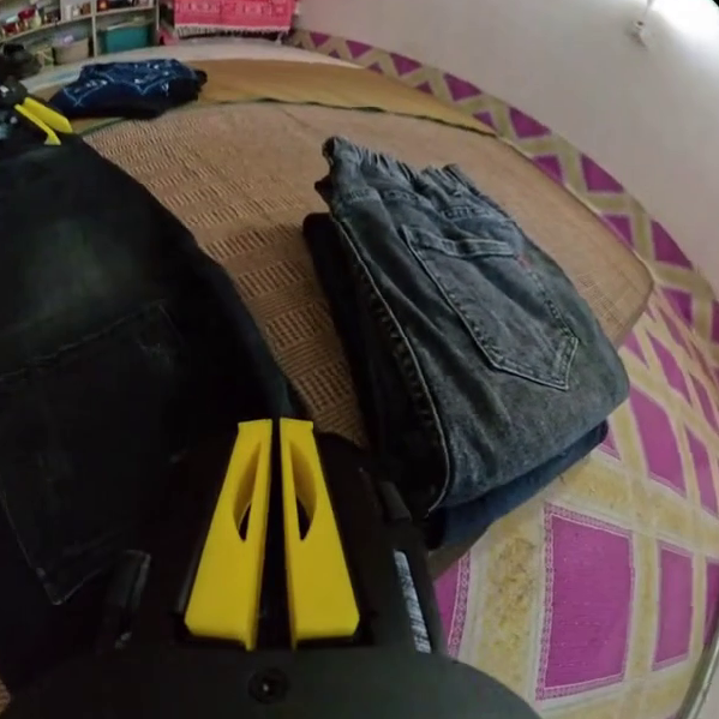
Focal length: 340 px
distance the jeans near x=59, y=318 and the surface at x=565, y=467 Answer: 56.1 cm
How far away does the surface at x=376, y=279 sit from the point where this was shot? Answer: 31.7 cm
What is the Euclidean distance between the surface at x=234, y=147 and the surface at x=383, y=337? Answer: 56.6 cm
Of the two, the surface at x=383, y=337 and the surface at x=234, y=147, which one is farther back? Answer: The surface at x=234, y=147
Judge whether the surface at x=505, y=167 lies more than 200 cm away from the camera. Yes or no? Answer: No
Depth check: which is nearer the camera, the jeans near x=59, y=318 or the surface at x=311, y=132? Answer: The jeans near x=59, y=318
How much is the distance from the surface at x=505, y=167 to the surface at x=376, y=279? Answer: 121.0 cm
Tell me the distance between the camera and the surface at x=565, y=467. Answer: 33.8 cm
